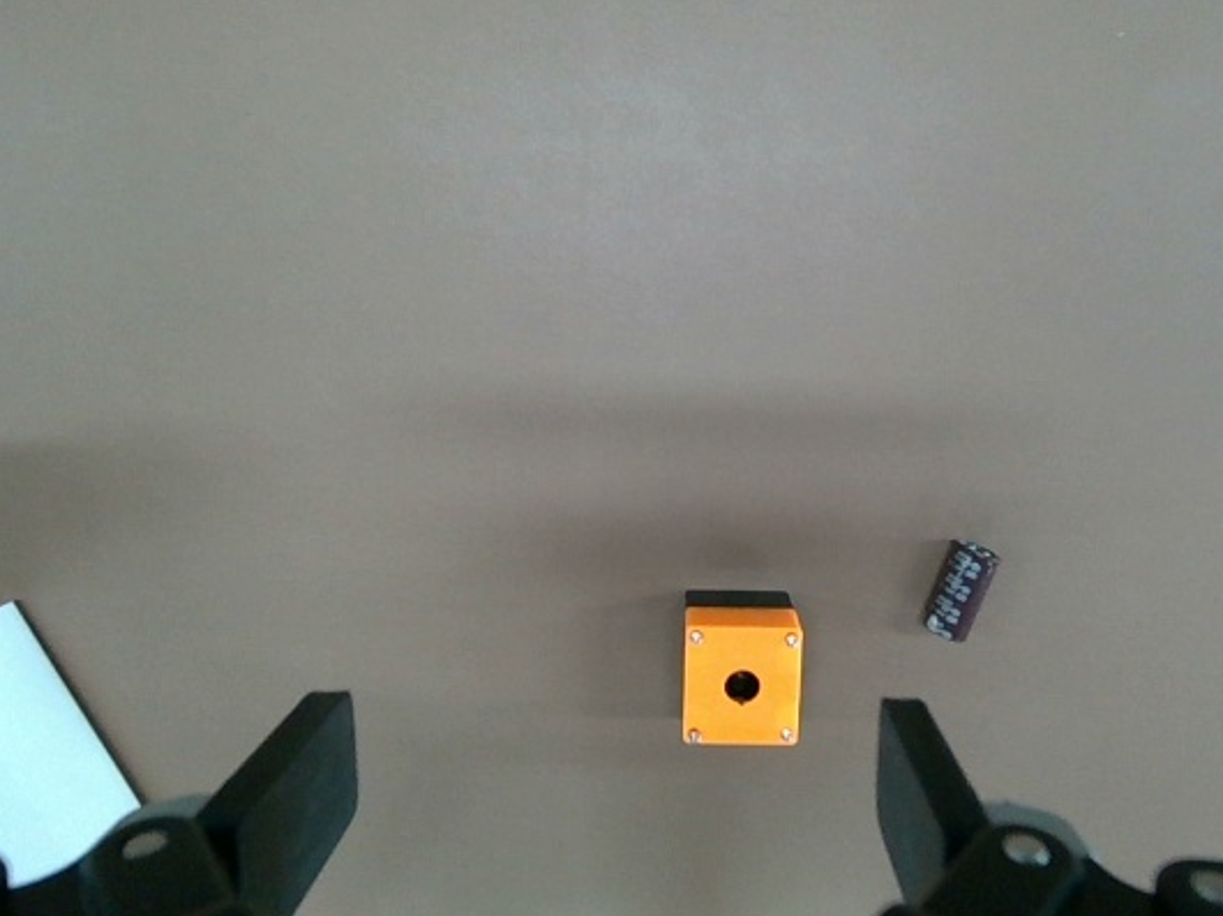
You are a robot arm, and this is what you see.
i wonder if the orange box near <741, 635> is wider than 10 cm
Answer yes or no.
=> no
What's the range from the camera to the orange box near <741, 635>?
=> It's roughly 55 cm from the lens.
